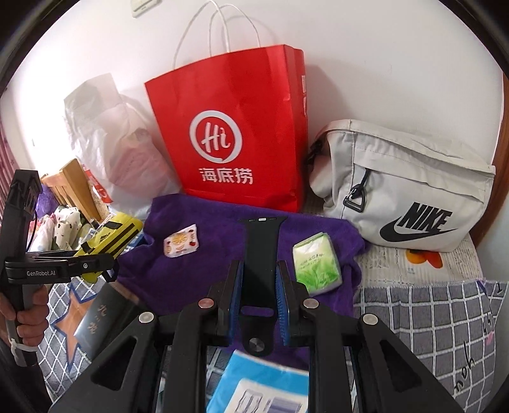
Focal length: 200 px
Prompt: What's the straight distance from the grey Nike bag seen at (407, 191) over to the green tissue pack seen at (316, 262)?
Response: Around 15.6 cm, point to point.

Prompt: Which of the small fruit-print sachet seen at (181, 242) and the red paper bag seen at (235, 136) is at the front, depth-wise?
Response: Should be the red paper bag.

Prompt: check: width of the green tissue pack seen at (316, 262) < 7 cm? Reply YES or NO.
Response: YES.

